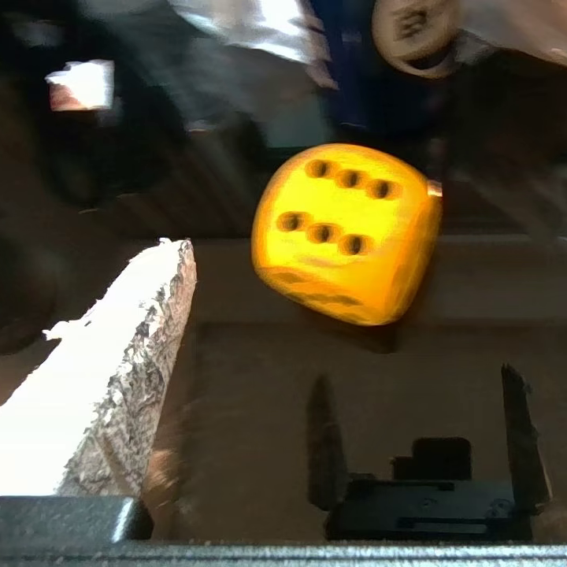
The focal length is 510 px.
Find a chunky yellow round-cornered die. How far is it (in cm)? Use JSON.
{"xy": [346, 232], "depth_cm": 16.4}
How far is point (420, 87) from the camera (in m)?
0.21
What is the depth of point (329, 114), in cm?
23.3
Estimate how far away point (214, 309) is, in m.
0.22
